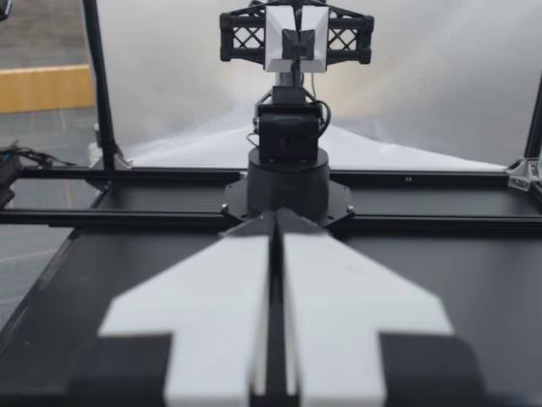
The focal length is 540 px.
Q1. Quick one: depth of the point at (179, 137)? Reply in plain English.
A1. Around 35.9 inches.

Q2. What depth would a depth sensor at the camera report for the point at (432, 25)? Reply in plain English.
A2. It's 31.6 inches away.

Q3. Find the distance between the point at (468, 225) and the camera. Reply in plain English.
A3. I'd say 25.5 inches.

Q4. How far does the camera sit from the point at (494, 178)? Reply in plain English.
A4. It's roughly 30.3 inches from the lens.

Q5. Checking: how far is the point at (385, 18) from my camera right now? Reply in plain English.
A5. 32.4 inches or so.

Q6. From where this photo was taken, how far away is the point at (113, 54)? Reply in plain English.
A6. Its depth is about 32.5 inches.

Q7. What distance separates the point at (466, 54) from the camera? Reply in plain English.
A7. Roughly 31.6 inches from the viewpoint.

